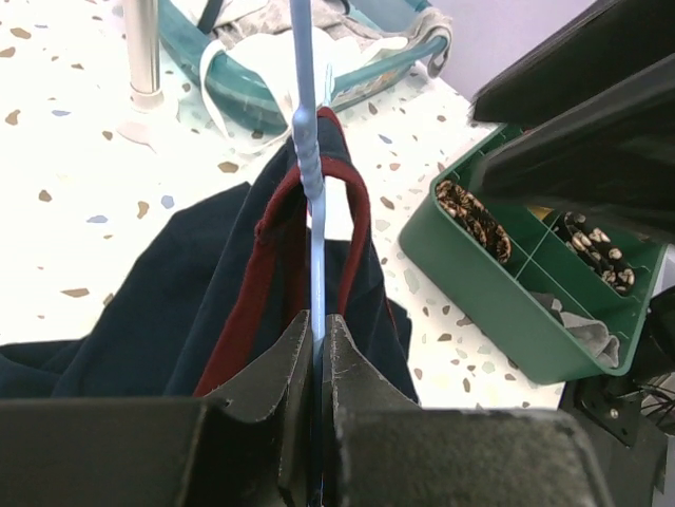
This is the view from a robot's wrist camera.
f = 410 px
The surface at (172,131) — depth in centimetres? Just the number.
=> 37.6
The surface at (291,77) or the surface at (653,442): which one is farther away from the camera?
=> surface at (653,442)
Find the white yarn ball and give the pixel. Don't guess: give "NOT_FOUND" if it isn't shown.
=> NOT_FOUND
